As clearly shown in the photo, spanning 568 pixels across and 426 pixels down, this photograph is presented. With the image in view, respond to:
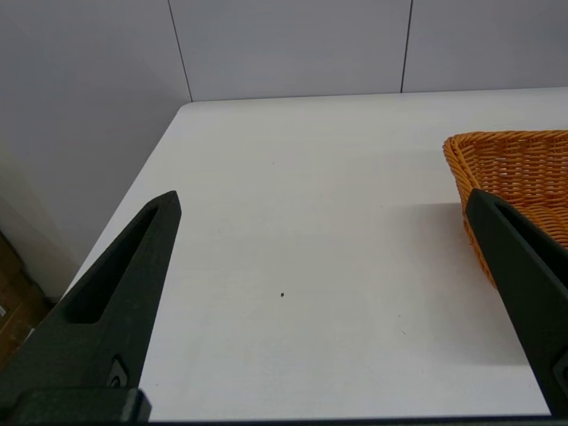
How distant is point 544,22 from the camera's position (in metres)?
0.65

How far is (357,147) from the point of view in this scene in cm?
57.6

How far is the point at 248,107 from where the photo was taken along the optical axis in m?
0.72

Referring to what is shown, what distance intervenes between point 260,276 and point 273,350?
8.6 cm

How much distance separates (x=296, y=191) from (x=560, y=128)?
17.80 inches

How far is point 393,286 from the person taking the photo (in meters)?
0.37

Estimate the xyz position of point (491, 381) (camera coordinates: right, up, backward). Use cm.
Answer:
(16.2, -13.1, -28.5)

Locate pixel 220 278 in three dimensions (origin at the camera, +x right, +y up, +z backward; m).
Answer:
(-0.063, -0.066, -0.389)

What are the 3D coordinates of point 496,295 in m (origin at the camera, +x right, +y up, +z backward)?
(0.201, -0.078, -0.348)

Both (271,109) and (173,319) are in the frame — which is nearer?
(173,319)

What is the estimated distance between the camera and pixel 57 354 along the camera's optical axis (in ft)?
0.23

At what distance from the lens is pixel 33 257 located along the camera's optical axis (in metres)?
1.07

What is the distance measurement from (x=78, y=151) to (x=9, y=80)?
0.17 meters

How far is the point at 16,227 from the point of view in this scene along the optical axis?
1.00m

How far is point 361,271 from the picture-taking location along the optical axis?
38.4cm

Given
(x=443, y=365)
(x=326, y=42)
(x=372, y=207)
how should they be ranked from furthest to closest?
(x=326, y=42), (x=372, y=207), (x=443, y=365)

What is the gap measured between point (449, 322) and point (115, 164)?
2.522ft

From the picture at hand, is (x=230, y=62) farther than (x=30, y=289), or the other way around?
(x=30, y=289)

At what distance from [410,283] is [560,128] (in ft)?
1.46

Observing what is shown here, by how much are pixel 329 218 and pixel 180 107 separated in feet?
1.42

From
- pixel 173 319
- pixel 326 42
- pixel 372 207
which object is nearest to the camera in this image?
pixel 173 319

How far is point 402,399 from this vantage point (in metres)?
0.28

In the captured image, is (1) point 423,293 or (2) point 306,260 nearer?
(1) point 423,293
